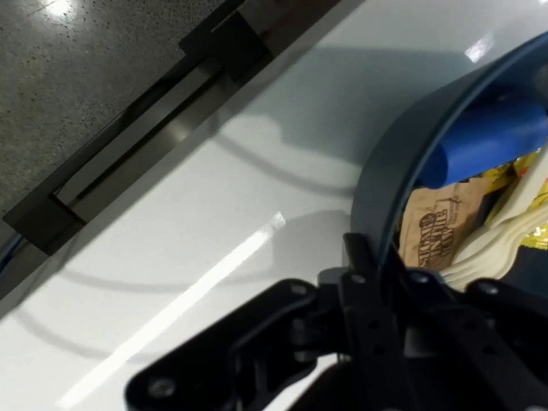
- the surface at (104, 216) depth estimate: 0.208 m
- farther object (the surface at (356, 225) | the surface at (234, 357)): The surface at (356, 225)
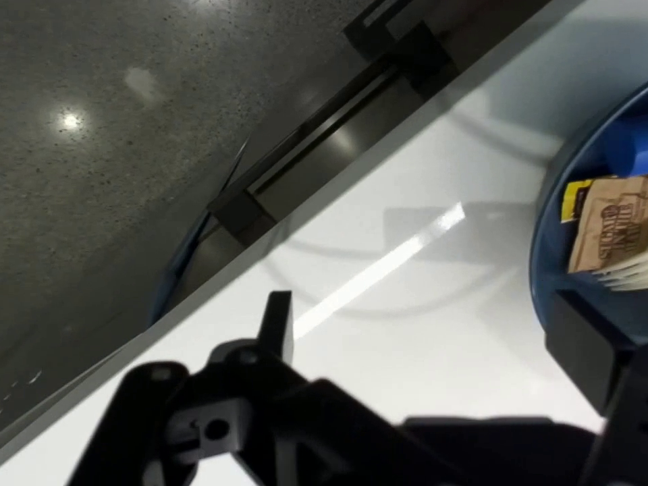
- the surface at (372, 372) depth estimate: 0.332 m
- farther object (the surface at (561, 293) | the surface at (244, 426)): The surface at (561, 293)
